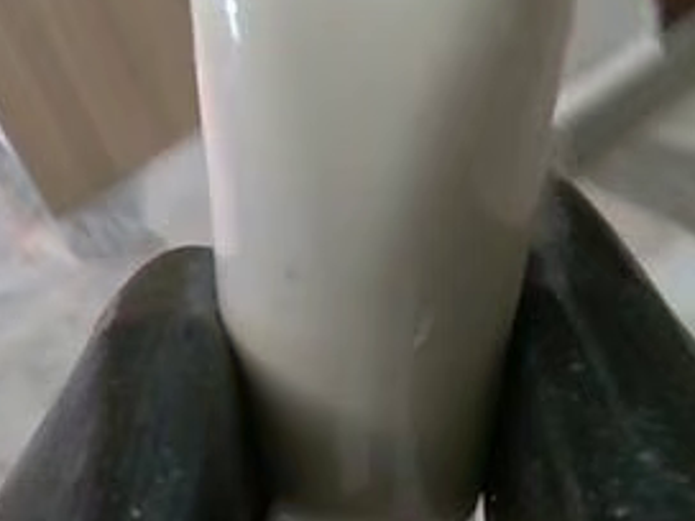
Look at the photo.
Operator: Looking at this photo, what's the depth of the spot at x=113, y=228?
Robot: Approximately 127.8 centimetres.
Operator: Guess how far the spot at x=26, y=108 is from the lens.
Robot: Approximately 121.4 centimetres.
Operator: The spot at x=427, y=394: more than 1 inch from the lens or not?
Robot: Yes.
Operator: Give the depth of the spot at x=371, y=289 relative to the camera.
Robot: Looks like 6.5 centimetres.
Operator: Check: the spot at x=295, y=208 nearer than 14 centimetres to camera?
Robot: Yes.
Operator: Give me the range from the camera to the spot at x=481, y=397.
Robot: About 7.2 centimetres from the camera.
